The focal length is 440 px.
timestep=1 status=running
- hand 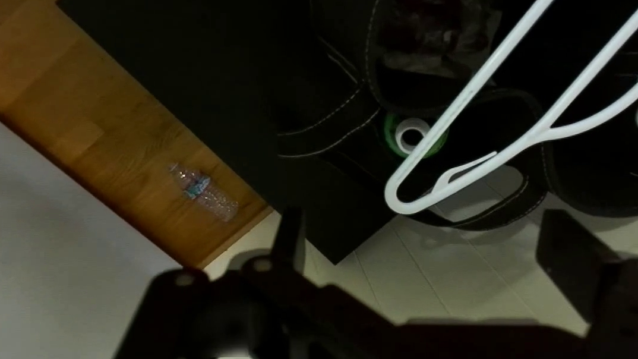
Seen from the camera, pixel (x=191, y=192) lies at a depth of 112cm.
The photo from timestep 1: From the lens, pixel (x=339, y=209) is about 73cm away.
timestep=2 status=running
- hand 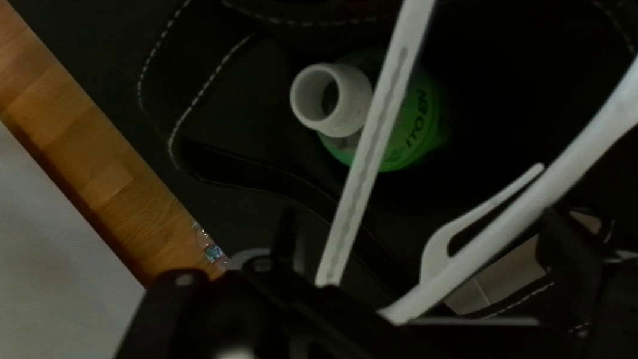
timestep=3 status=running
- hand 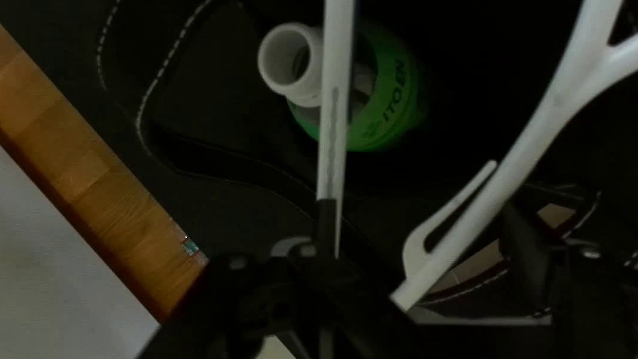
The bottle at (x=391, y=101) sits 19cm from the camera.
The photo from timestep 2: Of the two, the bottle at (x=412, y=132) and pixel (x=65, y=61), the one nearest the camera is the bottle at (x=412, y=132).
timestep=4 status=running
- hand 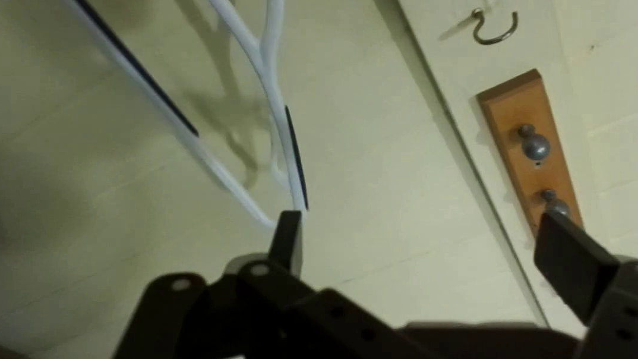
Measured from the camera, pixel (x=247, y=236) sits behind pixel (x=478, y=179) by 6cm.
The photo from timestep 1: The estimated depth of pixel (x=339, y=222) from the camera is 74cm.
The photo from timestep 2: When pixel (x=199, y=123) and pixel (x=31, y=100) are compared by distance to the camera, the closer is pixel (x=199, y=123).
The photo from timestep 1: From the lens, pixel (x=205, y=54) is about 59cm away.
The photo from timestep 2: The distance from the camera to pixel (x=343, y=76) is 17cm.
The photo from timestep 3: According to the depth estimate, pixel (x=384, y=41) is 19cm from the camera.
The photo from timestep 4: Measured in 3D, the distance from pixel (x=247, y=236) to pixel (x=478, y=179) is 24cm.
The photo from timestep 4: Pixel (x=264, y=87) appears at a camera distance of 35cm.
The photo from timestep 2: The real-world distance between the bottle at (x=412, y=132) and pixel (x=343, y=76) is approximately 5cm.
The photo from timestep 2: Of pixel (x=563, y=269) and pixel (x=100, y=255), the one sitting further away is pixel (x=100, y=255).
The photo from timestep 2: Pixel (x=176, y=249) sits 100cm from the camera.
